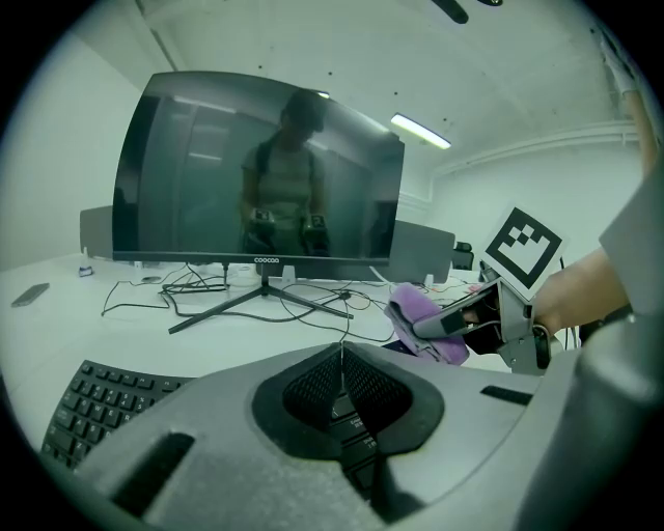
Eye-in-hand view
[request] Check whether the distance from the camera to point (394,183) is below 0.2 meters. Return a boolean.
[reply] False
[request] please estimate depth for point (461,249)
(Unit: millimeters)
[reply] 2384 millimeters
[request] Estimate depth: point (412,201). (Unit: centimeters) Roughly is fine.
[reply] 331 centimeters
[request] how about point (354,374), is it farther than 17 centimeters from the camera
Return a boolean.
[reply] False
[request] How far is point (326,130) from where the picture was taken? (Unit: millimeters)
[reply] 253 millimeters
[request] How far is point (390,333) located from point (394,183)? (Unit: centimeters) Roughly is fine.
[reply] 35 centimeters
